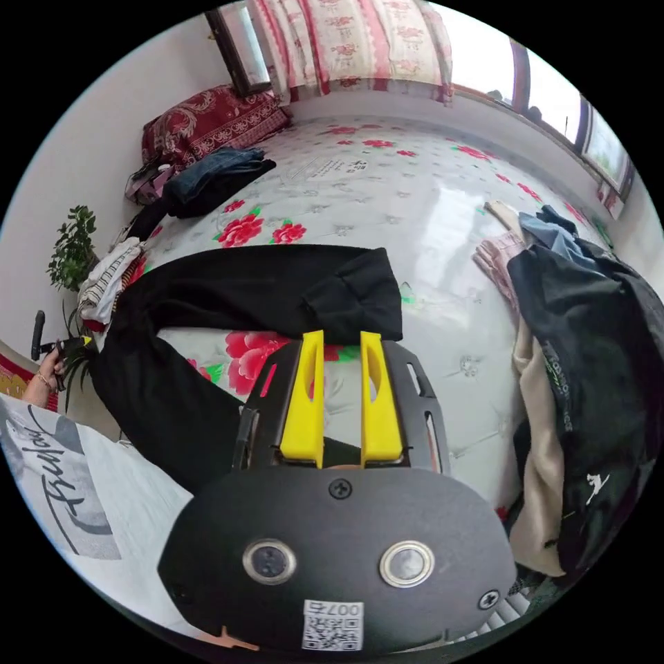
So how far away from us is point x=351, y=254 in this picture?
38.3 cm or so.
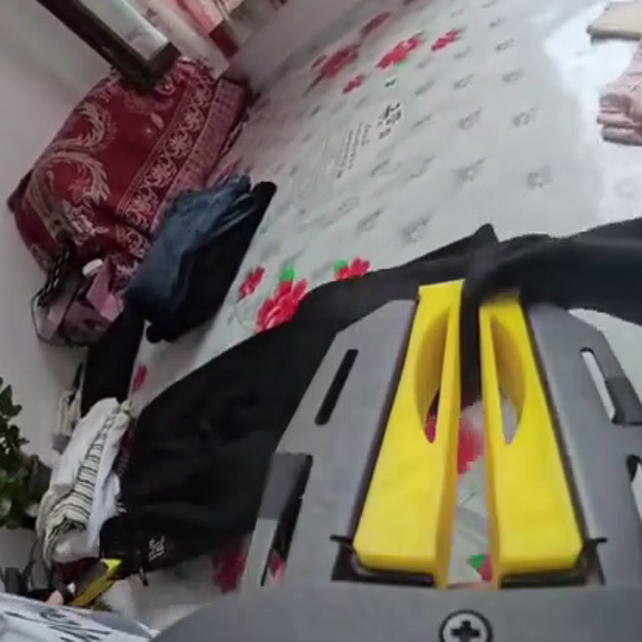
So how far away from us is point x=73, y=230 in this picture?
151.5 cm or so.
